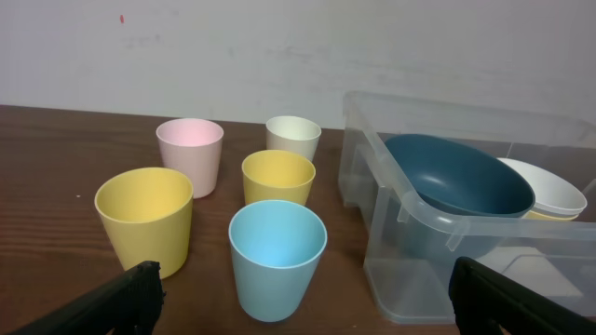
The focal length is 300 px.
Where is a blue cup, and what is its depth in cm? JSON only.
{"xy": [277, 232], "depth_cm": 27.7}
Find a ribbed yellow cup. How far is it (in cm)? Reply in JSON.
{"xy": [143, 199], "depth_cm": 29.3}
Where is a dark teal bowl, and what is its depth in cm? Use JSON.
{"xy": [462, 180], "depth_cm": 40.1}
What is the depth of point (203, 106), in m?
0.578
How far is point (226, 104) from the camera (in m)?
0.582
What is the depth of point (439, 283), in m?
0.234
